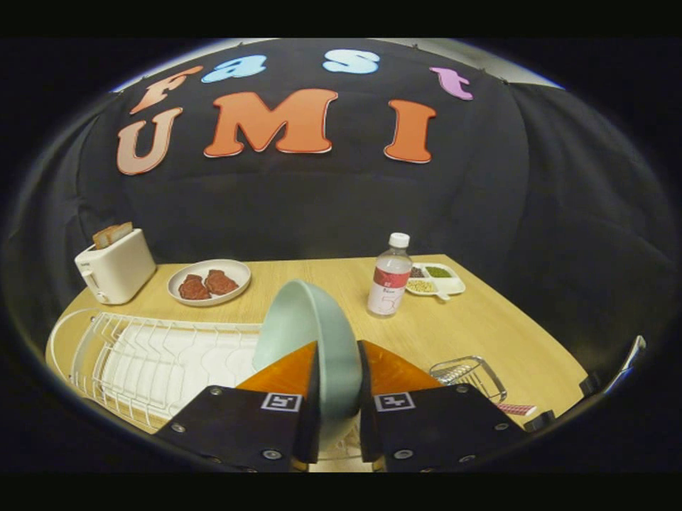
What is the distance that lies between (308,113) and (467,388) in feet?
2.181

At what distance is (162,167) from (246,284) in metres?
0.488

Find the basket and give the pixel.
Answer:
(468,375)

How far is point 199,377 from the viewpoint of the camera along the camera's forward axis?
241 millimetres

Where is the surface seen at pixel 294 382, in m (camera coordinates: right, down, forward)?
(-0.020, 0.065, 0.087)

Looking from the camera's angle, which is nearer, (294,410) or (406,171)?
(294,410)

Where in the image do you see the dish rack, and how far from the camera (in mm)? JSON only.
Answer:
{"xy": [156, 363], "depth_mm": 238}

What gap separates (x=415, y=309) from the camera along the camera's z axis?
459 millimetres

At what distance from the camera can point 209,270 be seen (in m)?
0.522

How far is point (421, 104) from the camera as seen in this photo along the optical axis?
517 mm

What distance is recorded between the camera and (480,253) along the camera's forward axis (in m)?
0.763

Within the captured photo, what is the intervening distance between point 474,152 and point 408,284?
55.2 centimetres

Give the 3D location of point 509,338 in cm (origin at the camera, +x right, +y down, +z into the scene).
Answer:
(35.9, 19.5, 36.4)

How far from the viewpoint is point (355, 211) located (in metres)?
0.643

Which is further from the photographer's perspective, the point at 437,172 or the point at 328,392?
the point at 437,172

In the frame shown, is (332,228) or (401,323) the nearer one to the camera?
(401,323)

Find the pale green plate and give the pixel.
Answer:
(305, 334)

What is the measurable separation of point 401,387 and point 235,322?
0.369m

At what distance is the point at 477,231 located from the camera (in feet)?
2.388

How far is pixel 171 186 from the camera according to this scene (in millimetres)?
514
